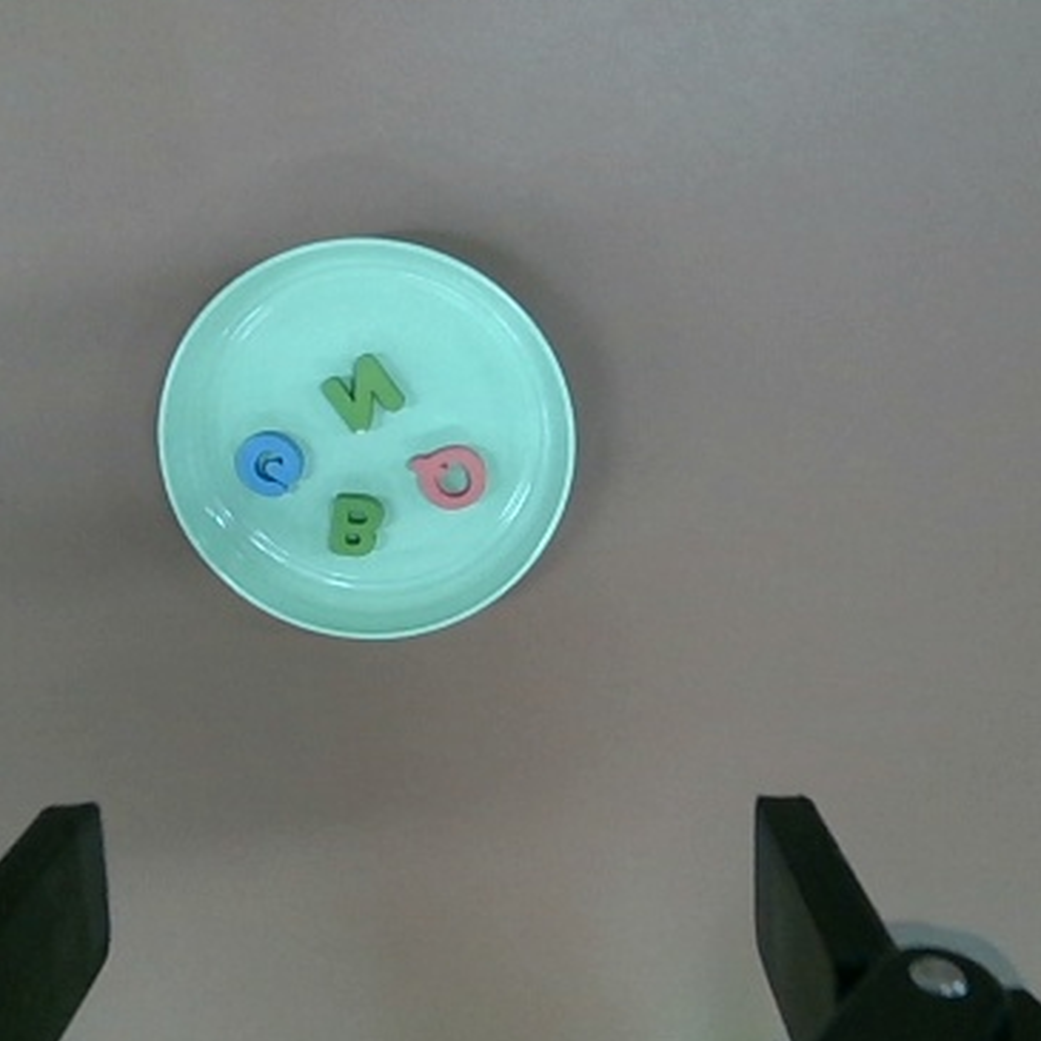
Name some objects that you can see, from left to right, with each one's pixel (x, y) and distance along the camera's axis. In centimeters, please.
- mint green plate: [295, 409]; 54.4 cm
- green letter: [355, 520]; 55.3 cm
- green letter: [369, 383]; 53.7 cm

